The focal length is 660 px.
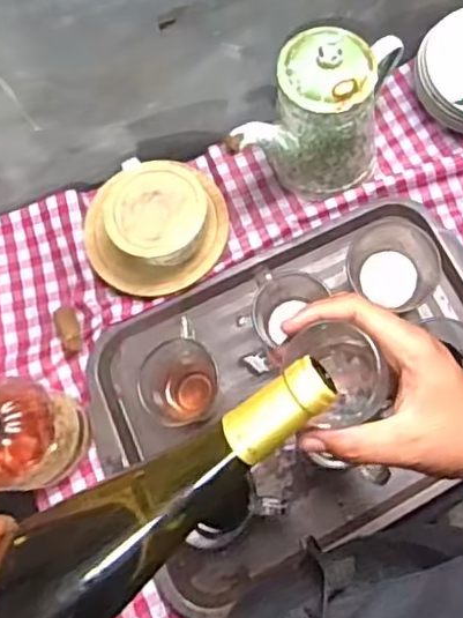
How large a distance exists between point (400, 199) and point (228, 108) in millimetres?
233

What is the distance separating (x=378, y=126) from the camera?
78.4cm

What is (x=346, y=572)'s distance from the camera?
44.7 cm

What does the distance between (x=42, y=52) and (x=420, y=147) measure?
437mm

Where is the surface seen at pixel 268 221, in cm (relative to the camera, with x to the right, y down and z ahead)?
(4.5, -10.7, 78.0)

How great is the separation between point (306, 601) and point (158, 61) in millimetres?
477

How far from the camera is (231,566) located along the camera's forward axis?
699 mm

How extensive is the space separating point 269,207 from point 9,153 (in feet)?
0.937

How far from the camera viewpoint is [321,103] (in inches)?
23.25

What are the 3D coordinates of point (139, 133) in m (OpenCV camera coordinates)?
(-0.104, -0.204, 0.755)

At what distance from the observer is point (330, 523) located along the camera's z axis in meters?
0.700

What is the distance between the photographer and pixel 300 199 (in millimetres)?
780

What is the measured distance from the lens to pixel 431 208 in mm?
743

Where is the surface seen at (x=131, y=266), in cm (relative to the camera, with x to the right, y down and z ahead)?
(-10.5, -5.2, 74.8)

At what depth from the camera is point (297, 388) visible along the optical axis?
1.138 feet

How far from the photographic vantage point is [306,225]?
758 mm

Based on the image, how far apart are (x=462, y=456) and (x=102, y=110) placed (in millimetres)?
500
